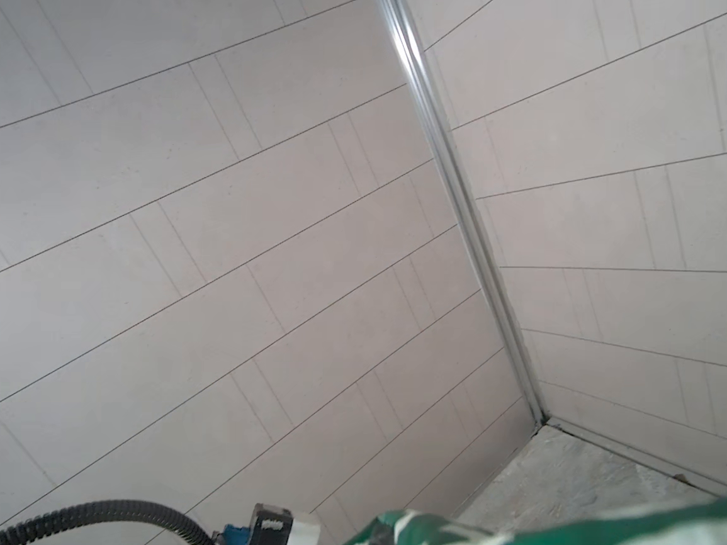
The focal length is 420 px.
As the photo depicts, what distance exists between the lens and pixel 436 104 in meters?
0.733

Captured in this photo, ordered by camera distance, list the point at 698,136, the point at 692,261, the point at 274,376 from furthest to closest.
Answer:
the point at 274,376
the point at 692,261
the point at 698,136

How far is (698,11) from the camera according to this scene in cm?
38.0

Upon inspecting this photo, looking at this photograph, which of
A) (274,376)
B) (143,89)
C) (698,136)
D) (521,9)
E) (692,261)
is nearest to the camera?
(698,136)

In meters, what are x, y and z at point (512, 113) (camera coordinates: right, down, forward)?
(0.217, -0.211, 0.607)

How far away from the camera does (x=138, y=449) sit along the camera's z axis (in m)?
0.598

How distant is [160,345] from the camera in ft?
1.994

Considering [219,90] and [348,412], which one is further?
[348,412]

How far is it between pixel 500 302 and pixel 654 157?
39.7 cm

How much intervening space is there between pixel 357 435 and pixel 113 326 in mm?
396

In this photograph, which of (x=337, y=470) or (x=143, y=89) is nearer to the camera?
(x=143, y=89)

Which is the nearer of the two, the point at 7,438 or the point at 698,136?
the point at 698,136

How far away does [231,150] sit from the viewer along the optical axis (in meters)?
0.641

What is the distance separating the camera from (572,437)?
759mm

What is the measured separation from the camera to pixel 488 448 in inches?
32.99

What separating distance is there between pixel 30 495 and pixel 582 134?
0.814 m

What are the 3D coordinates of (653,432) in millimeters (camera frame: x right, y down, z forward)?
(483, 251, 645)

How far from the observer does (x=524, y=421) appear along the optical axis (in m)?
0.875

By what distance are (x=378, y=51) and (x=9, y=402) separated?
2.245 ft

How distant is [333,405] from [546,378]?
0.443 meters

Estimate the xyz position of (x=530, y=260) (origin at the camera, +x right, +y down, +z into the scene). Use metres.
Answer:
(0.291, -0.016, 0.713)

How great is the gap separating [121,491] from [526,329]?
707mm

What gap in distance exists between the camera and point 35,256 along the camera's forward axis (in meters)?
0.558
